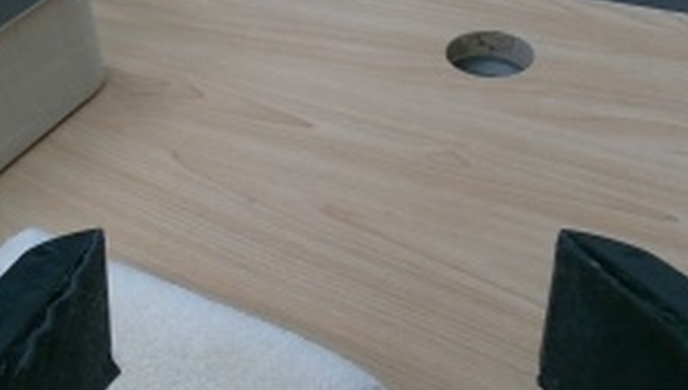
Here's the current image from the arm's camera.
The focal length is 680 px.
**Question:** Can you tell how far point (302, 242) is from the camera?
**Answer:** 0.297 metres

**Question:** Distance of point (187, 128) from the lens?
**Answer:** 0.361 metres

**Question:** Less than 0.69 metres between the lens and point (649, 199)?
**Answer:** Yes

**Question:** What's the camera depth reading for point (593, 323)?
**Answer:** 0.089 metres

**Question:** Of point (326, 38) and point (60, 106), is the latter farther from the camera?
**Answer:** No

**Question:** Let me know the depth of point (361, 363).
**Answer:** 0.252 metres

